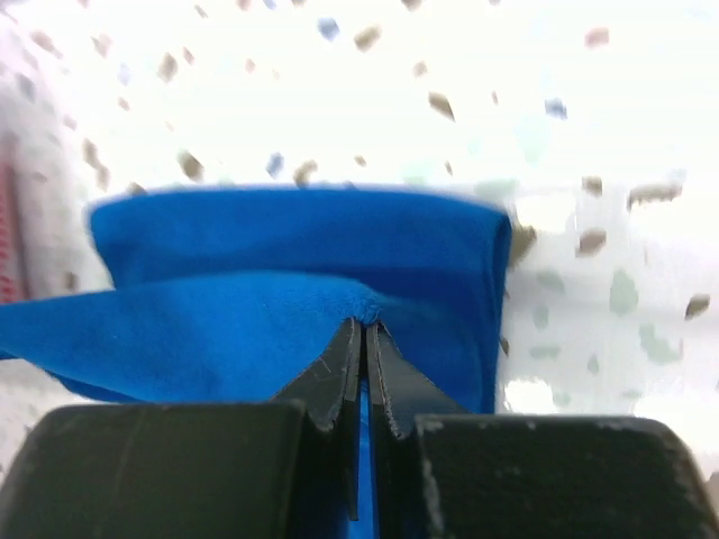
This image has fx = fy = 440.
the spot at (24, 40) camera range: 370 mm
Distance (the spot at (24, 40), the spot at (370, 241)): 368 mm
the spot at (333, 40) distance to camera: 242 mm
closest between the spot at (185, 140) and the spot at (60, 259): the spot at (185, 140)
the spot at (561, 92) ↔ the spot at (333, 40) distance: 125 mm
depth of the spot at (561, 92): 195 mm
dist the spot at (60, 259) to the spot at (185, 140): 182 mm
